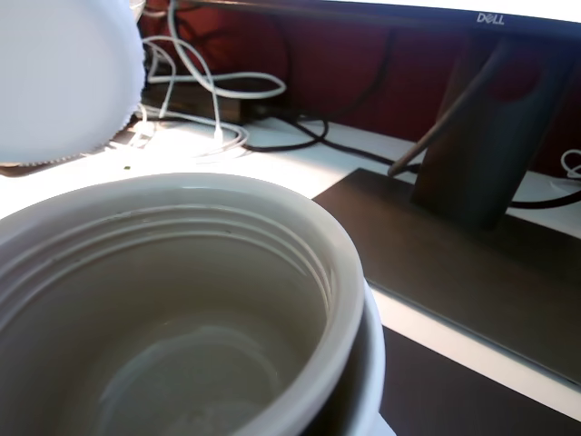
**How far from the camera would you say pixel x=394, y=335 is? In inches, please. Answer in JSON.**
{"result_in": 6.7}

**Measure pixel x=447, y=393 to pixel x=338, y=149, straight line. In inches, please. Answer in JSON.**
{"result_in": 13.2}

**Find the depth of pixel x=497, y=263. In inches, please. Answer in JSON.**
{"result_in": 8.9}

